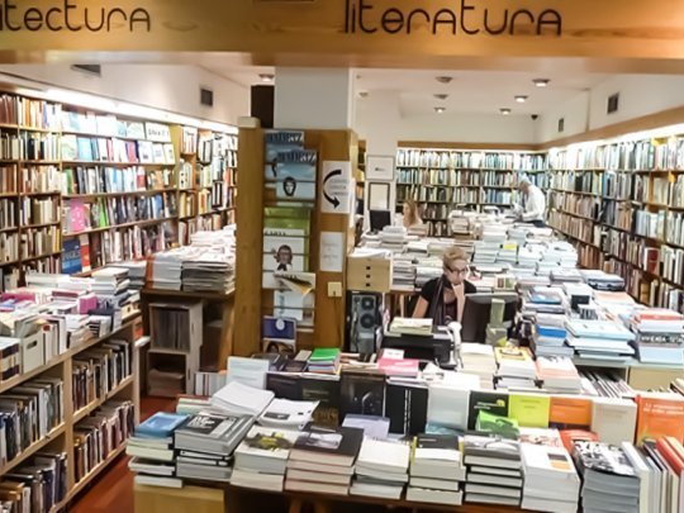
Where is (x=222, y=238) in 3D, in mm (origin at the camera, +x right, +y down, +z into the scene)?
(-1178, -175, 6980)

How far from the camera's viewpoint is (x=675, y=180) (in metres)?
7.25

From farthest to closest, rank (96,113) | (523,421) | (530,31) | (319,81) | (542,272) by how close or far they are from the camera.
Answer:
(96,113)
(542,272)
(319,81)
(530,31)
(523,421)

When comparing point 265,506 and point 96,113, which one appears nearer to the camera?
point 265,506

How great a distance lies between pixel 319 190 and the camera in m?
4.28

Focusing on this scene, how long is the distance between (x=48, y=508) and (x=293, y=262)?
187cm

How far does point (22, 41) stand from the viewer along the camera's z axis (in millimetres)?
3848

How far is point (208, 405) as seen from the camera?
2.97m

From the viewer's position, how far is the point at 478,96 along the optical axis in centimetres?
1138

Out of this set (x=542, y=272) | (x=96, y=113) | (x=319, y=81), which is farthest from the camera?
(x=96, y=113)

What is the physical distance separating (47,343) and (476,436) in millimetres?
2137

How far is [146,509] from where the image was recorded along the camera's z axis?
2.65 m

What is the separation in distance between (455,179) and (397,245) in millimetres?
7725

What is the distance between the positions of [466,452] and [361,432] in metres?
0.43

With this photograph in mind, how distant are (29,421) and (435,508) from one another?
6.72ft

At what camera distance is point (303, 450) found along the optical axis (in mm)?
2563

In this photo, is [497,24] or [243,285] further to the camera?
[243,285]

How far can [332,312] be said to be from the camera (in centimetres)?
438

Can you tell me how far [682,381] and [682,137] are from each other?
14.2ft

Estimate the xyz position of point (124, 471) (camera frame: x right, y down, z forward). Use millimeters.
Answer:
(-1344, 1332, 4384)

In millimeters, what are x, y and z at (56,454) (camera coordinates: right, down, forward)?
(-1497, 1035, 3707)

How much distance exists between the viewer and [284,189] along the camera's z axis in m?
4.25

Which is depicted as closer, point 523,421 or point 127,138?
point 523,421
